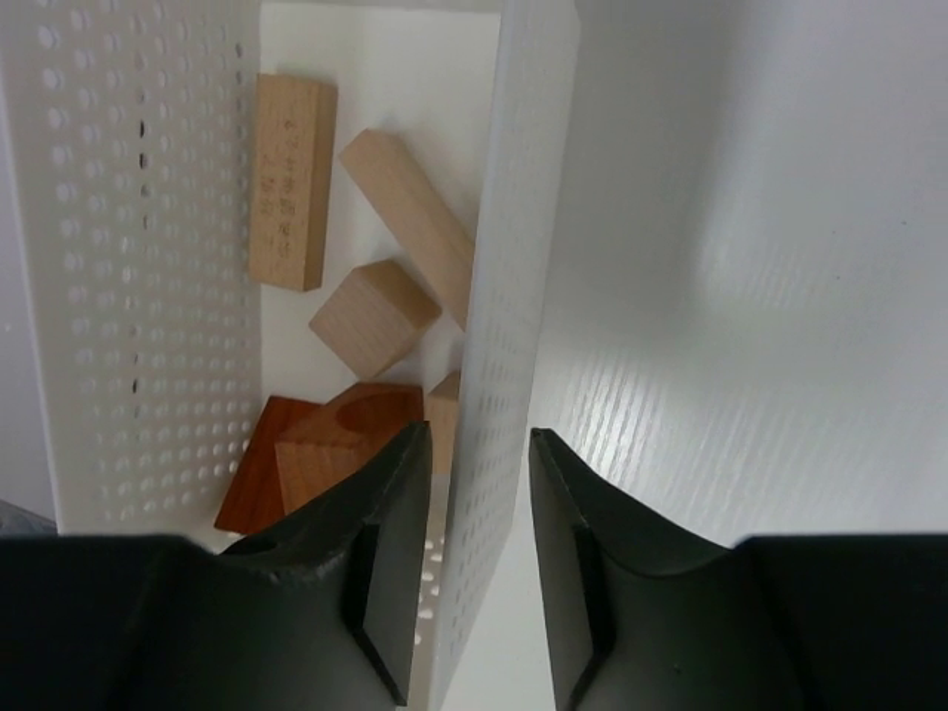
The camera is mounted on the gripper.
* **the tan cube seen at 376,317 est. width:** 4 centimetres.
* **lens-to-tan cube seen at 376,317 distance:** 20 centimetres.
